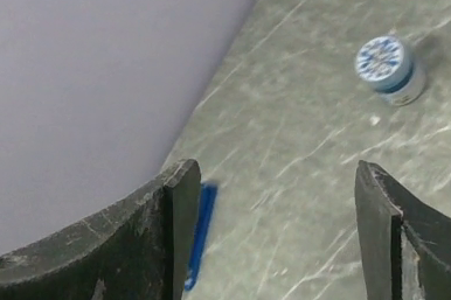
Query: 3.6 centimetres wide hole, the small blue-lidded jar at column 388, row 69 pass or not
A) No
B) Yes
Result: A
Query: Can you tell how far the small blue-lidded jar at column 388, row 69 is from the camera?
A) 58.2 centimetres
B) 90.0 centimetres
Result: A
